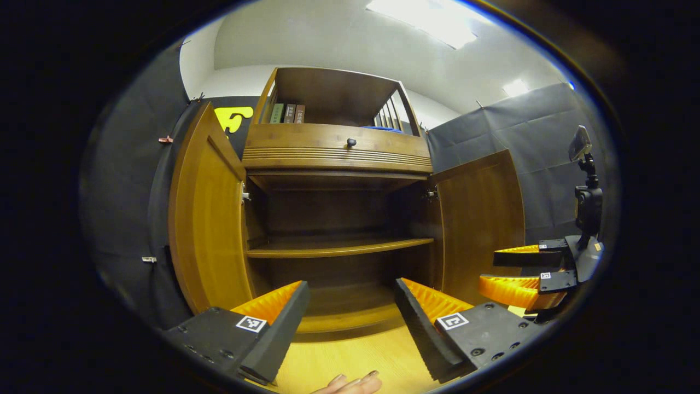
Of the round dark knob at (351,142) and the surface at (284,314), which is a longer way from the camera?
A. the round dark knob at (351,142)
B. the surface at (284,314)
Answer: A.
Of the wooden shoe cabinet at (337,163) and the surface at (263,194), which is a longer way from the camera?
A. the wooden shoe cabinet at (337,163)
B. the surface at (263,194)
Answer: B.
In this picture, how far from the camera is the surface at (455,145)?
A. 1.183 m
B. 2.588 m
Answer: A.
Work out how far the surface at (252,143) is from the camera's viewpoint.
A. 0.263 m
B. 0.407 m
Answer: B.
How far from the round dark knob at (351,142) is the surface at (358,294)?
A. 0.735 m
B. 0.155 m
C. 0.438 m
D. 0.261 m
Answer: A.
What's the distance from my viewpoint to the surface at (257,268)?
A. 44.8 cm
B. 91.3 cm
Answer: A.
